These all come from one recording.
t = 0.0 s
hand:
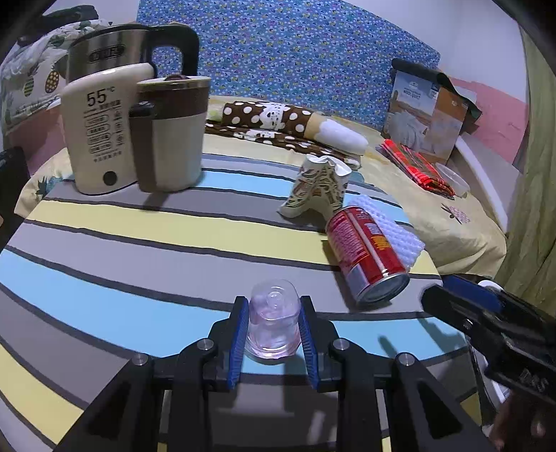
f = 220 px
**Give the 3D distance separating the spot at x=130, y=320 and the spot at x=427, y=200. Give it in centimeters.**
Approximately 78.6 centimeters

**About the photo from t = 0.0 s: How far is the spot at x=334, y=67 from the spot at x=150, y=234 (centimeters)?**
Approximately 133.4 centimeters

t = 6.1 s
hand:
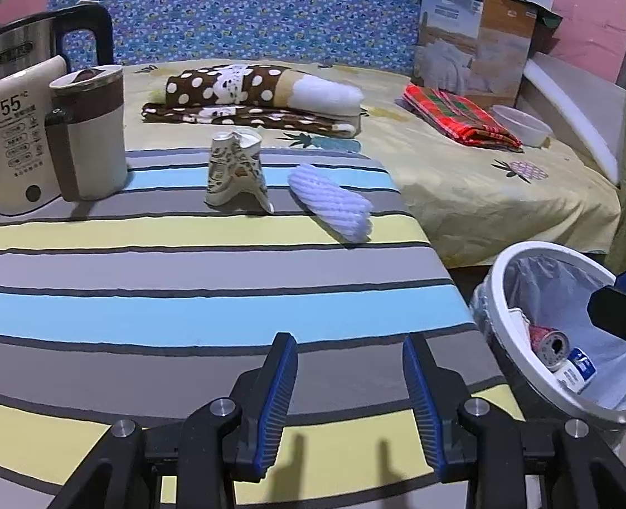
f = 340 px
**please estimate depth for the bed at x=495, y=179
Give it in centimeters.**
Approximately 64.8 centimeters

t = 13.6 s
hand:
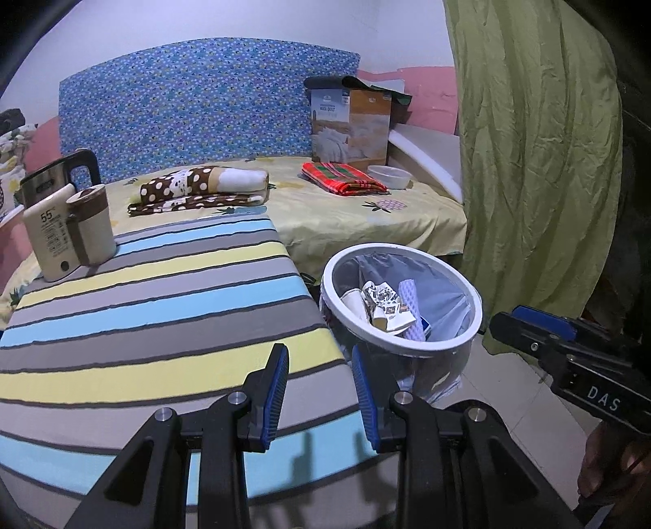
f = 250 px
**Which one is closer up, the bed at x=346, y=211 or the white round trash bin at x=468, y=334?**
The white round trash bin

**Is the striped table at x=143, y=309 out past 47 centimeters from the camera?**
No

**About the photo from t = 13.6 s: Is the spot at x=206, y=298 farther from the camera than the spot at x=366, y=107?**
No

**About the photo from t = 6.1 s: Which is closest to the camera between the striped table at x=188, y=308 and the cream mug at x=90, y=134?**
The striped table

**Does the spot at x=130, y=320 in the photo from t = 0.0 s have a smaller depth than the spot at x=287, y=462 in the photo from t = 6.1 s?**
Yes

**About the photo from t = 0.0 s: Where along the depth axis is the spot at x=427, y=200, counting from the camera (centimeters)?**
Approximately 60.5 centimeters

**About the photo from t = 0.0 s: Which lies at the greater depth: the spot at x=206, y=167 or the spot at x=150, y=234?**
The spot at x=206, y=167

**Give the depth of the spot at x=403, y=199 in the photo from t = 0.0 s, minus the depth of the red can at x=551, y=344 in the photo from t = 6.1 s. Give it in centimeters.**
24.5 centimeters

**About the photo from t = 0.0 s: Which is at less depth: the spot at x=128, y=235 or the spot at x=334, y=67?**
The spot at x=128, y=235

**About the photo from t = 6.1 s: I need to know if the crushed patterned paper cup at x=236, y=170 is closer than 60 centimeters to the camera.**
Yes

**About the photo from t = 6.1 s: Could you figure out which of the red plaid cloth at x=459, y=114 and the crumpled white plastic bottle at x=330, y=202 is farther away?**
The red plaid cloth

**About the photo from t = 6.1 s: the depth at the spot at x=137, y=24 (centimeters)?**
Approximately 99.6 centimeters

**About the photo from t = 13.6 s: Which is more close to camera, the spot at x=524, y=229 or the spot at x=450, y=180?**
The spot at x=524, y=229

